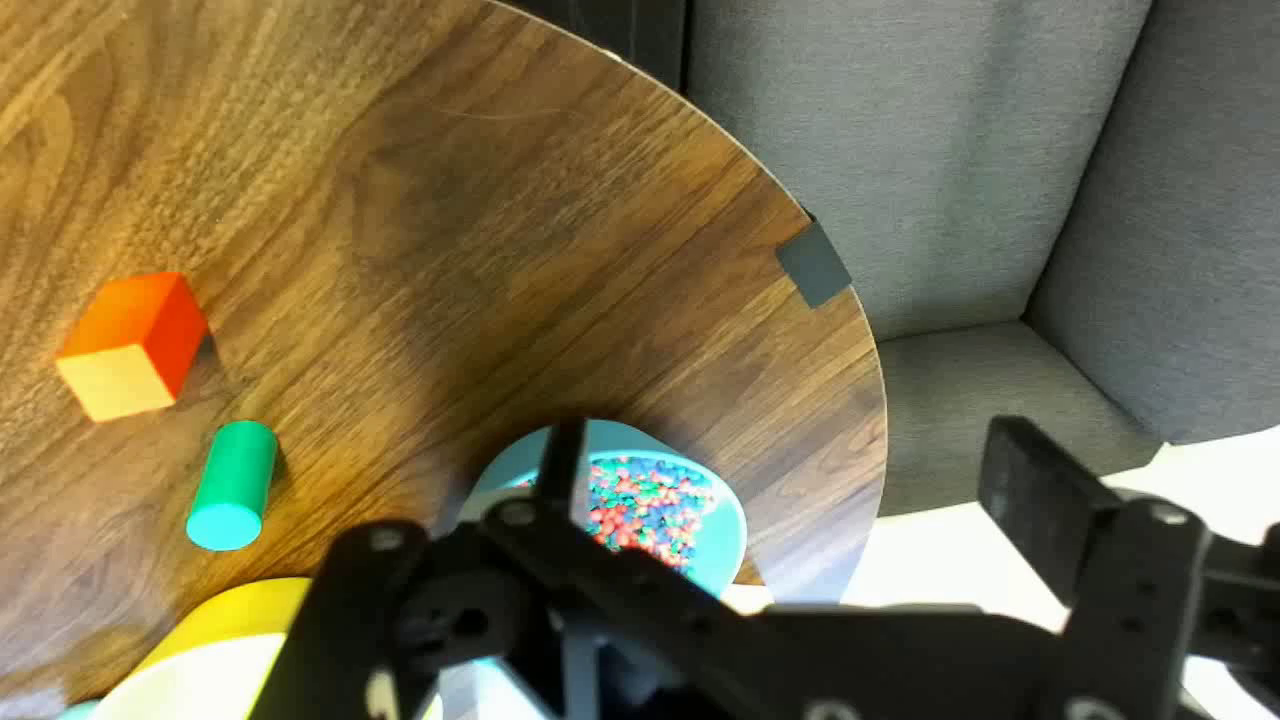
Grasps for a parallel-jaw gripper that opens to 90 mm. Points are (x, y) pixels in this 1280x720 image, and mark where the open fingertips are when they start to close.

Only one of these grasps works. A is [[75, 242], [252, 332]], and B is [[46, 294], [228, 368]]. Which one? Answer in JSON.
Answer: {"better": "B", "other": "slips"}

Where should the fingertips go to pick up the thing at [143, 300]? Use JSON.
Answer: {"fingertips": [[75, 286], [193, 387]]}

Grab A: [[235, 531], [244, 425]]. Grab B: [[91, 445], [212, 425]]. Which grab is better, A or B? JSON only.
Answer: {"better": "A", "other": "misses"}

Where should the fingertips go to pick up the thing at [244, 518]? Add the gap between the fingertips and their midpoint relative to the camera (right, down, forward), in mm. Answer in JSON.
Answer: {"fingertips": [[175, 473], [292, 487]], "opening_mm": 50, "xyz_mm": [-194, 56, 349]}

